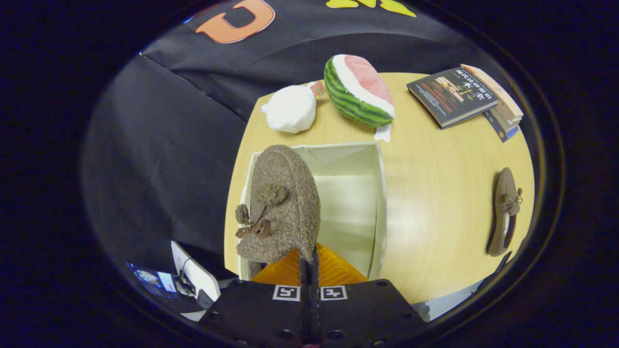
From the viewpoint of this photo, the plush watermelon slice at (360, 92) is 25.8 centimeters away.
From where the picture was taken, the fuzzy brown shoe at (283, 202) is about 13.5 centimeters away.
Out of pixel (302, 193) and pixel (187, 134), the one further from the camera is pixel (187, 134).
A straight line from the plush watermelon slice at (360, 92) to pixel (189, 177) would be 88.9 centimeters long.
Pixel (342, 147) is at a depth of 19.1 centimeters.
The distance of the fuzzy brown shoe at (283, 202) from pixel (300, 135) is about 33.1 centimeters.
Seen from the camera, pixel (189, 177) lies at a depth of 65.0 centimeters.
